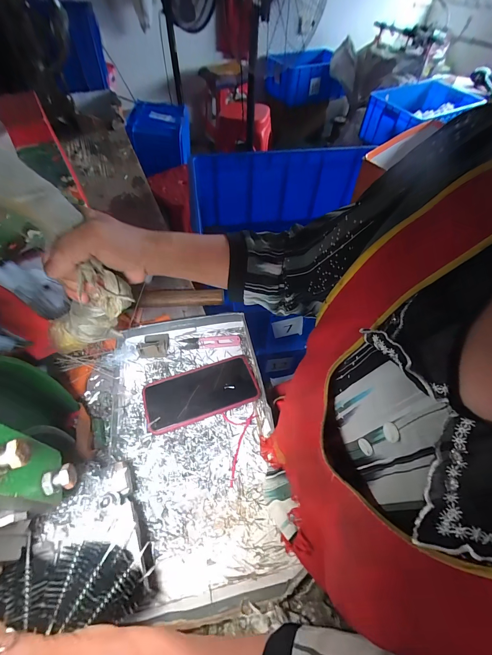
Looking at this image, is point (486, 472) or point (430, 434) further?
point (430, 434)

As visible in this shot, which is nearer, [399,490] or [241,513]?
[399,490]

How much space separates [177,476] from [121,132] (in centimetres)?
110.7

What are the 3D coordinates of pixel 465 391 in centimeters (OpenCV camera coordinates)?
(11.1, 3.3, 14.4)

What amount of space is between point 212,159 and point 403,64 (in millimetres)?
2097

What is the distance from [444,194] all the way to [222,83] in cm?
245.0

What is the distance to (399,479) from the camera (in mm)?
175

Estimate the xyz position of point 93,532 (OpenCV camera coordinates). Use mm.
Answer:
(-144, 193, 268)

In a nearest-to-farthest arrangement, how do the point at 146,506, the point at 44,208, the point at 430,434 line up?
1. the point at 430,434
2. the point at 44,208
3. the point at 146,506

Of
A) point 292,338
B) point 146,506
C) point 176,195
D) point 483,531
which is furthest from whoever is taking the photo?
point 176,195

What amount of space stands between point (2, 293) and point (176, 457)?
262mm

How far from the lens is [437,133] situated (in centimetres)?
20.9

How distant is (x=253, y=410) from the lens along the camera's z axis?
418 mm

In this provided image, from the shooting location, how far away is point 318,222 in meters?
0.33

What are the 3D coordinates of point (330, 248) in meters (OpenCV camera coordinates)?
(0.087, -0.081, 0.292)

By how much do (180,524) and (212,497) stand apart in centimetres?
4.3

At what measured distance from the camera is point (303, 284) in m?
0.34

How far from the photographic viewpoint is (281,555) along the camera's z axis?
1.038ft

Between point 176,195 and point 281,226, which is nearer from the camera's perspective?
point 281,226

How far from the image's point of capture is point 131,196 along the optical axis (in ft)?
2.46

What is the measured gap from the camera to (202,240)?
1.000 feet

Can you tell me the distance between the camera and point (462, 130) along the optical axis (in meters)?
0.20

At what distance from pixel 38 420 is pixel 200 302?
0.961ft
